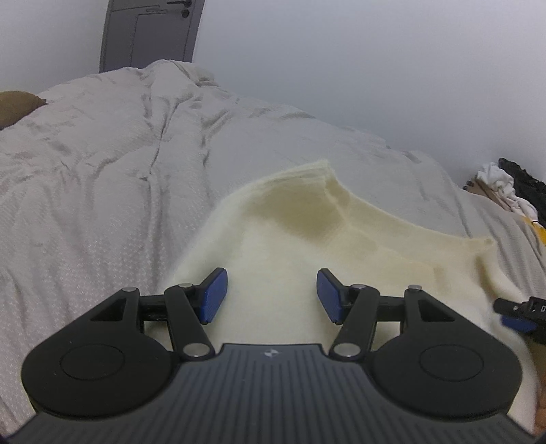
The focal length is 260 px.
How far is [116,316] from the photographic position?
0.079 m

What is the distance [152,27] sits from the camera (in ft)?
3.901

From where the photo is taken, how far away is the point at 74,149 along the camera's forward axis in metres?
0.319

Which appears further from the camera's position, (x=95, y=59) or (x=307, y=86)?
(x=95, y=59)

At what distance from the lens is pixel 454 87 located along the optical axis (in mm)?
779

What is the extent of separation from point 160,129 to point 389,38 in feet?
3.267

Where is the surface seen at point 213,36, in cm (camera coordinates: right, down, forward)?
(-32.0, -98.7, 111.2)

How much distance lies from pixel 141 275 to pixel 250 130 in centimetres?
36.7

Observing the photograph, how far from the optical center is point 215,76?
1242 millimetres

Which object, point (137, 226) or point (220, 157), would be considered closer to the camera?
point (137, 226)

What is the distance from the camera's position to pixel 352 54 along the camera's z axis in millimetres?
913

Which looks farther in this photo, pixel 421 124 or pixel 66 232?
pixel 421 124

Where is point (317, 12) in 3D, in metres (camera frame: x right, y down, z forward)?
(0.202, -0.916, 0.858)

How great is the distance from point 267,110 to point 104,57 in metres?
1.907

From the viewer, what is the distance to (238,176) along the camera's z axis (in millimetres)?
362

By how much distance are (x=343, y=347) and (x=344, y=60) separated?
1181mm

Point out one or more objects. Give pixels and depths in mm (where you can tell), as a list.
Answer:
- grey door [149, 30]: 1209 mm
- brown pillow [17, 106]
- wrinkled grey-white duvet [102, 170]: 305 mm
- cream knitted garment [307, 232]

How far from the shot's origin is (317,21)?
34.81 inches
